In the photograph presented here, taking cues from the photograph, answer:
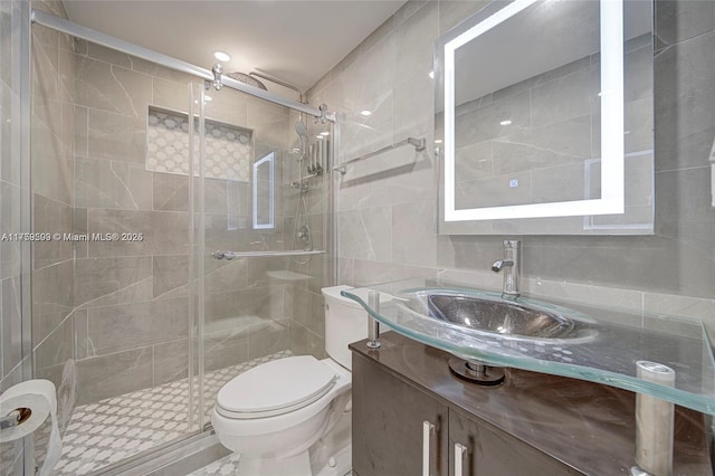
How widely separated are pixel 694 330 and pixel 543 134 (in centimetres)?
63

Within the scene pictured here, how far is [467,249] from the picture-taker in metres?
1.09

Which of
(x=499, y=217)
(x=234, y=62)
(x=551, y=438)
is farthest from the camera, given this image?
(x=234, y=62)

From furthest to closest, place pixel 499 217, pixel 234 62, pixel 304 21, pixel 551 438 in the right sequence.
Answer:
pixel 234 62
pixel 304 21
pixel 499 217
pixel 551 438

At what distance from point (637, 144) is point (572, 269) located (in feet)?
1.21

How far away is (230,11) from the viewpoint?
1.46 m

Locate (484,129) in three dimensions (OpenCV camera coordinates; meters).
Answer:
(0.49, -0.42, 1.05)

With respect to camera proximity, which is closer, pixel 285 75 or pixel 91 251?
pixel 91 251

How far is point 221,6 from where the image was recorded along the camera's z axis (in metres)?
1.42

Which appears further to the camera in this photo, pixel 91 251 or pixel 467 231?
pixel 91 251

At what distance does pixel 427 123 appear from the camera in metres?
1.27

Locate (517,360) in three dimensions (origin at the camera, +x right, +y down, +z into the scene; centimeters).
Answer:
(28, 21, 48)

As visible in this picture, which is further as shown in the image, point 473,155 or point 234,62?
point 234,62

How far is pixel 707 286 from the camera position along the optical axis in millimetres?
633

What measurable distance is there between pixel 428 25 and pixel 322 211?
46.8 inches

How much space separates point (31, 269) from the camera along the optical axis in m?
1.05

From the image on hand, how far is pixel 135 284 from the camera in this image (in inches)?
72.4

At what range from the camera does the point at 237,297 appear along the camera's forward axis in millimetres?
1685

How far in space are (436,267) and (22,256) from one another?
1.59 meters

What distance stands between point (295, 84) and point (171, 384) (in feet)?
7.98

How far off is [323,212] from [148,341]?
59.1 inches

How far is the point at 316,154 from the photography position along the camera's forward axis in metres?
1.92

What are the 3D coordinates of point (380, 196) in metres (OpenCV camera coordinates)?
(0.13, -0.23, 1.52)
